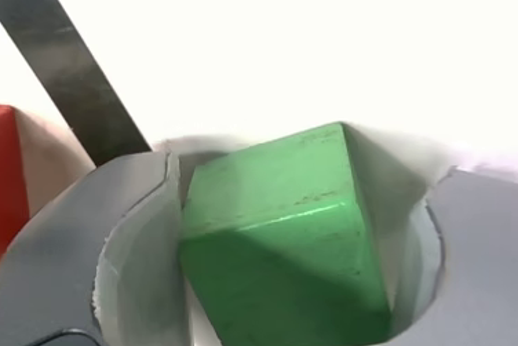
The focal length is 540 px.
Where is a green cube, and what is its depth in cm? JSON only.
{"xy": [287, 244], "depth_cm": 10.9}
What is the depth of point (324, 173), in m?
0.116
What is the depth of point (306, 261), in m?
0.110
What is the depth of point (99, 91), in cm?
14.5
